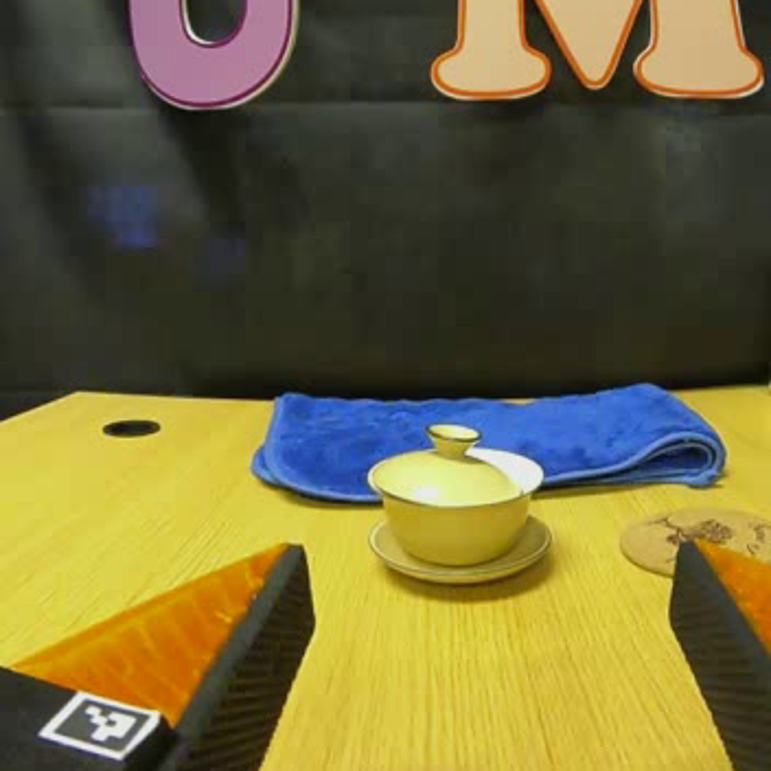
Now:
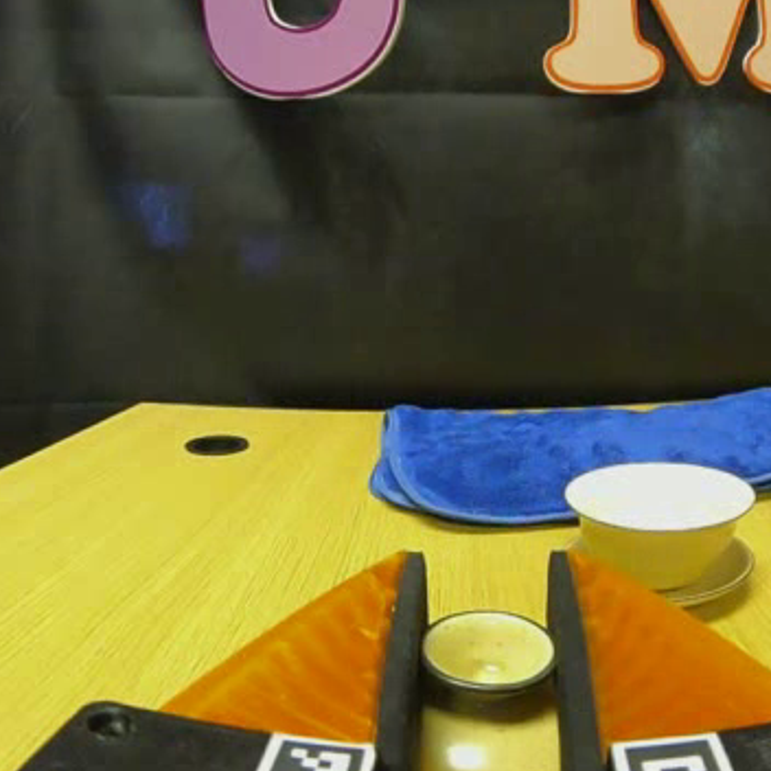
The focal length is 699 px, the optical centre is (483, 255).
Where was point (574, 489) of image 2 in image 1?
[380, 469]
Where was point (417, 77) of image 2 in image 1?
[318, 87]
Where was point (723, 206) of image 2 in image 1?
[614, 207]
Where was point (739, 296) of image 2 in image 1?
[629, 294]
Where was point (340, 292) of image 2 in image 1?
[249, 290]
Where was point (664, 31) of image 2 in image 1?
[552, 38]
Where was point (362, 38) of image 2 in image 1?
[263, 52]
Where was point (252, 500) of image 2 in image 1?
[148, 477]
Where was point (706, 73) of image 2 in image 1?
[594, 77]
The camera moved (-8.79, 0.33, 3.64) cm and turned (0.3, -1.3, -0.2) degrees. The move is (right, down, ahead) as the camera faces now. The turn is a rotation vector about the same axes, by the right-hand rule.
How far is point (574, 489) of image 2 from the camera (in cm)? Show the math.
In image 1: (380, 469)
Lens distortion: too large to triangulate
Depth ≈ 30.8 cm
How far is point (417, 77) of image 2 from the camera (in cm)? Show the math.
In image 1: (318, 87)
Lens distortion: too large to triangulate
Depth ≈ 63.6 cm
